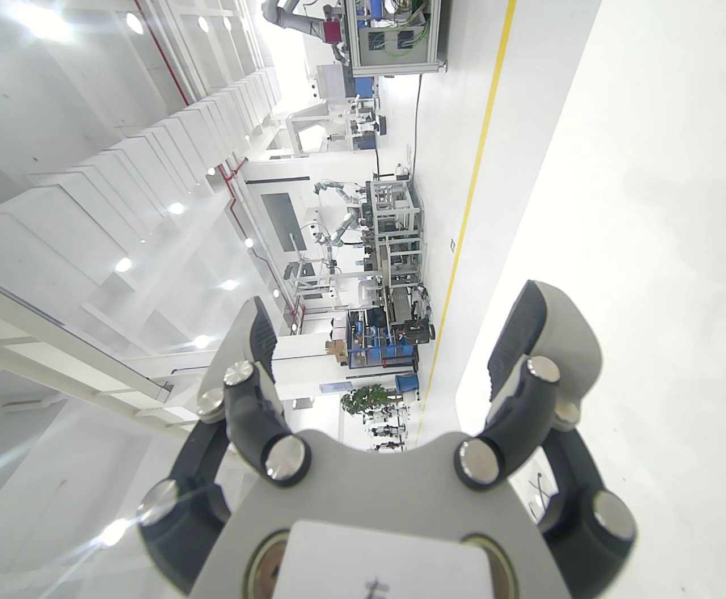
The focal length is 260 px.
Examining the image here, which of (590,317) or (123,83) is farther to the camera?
(123,83)

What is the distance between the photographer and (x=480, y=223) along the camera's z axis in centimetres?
218.5

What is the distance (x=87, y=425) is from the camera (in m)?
4.170

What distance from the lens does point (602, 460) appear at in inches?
10.21

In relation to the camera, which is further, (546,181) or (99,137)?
(99,137)

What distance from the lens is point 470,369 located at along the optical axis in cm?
67.7

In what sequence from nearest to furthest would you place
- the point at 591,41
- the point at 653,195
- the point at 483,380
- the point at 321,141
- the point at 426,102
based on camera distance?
the point at 653,195 → the point at 591,41 → the point at 483,380 → the point at 426,102 → the point at 321,141

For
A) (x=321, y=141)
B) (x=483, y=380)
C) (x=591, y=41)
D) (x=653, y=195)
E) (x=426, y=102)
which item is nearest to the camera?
(x=653, y=195)

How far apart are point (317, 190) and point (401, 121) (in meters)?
2.017

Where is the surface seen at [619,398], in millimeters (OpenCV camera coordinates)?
(218, 110, 235)

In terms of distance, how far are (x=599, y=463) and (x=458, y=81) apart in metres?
2.960

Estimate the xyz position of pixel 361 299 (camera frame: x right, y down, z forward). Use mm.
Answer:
(-473, 370, 5015)

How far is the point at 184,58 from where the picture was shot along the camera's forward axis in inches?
164.10

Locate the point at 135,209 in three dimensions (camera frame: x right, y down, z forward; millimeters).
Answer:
(-3322, -951, 3358)

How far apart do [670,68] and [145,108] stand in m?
6.100

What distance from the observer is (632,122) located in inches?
7.90

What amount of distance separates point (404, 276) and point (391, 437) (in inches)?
184.88

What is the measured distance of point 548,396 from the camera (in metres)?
0.069

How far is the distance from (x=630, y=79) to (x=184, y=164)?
5249 mm

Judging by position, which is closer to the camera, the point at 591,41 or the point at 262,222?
the point at 591,41

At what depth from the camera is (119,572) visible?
3.648 meters

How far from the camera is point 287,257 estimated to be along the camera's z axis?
23.860 feet

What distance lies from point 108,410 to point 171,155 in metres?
4.797
